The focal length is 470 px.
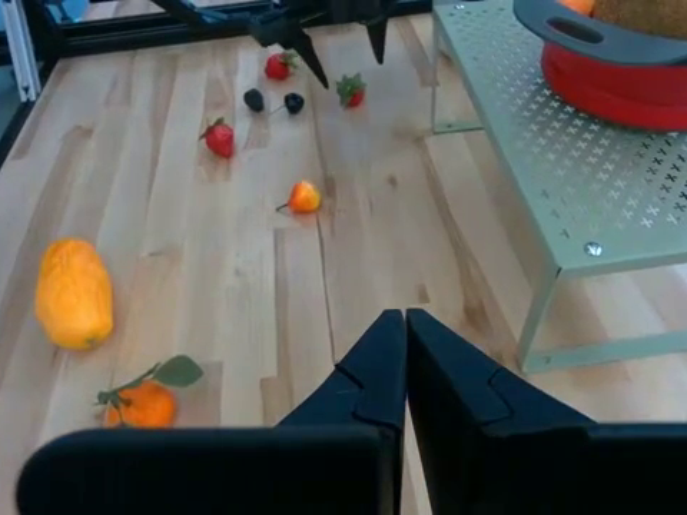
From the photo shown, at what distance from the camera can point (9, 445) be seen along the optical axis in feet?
1.153

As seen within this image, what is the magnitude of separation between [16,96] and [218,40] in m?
0.287

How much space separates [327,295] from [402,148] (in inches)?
8.23

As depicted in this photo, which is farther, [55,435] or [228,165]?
[228,165]

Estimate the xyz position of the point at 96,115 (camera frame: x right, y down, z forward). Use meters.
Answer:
(-0.318, -0.184, 0.614)

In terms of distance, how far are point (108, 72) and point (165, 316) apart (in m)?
0.458

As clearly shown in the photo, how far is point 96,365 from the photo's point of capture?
38.7cm

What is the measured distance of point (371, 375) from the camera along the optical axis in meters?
0.072

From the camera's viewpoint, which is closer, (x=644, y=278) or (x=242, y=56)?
(x=644, y=278)

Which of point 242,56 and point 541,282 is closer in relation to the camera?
point 541,282

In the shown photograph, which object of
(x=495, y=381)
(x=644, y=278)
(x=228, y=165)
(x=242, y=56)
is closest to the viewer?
(x=495, y=381)

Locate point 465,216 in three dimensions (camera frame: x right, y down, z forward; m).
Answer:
(0.120, -0.040, 0.450)

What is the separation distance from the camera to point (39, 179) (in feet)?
1.776

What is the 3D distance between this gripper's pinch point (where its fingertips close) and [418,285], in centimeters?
30.1

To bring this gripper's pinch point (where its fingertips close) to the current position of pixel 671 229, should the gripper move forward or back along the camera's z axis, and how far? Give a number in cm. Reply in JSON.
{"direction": "forward", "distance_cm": 14.3}

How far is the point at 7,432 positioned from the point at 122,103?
43.1cm

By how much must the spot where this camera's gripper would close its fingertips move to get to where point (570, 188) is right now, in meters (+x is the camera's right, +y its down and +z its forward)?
(0.124, -0.061, 0.170)

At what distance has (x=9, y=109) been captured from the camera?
2.093 feet

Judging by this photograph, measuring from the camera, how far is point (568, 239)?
0.837ft

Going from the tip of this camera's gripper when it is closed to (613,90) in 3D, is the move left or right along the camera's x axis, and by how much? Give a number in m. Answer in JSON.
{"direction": "right", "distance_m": 0.150}

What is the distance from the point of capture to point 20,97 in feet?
2.128

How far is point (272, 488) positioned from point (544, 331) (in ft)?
1.233

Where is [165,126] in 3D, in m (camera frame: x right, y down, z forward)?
(-0.219, -0.162, 0.586)

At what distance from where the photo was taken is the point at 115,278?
0.442 metres

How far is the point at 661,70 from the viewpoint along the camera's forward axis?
0.239 metres

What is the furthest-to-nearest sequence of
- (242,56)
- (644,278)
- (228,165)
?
(242,56) > (228,165) > (644,278)

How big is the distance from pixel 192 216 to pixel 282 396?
0.730ft
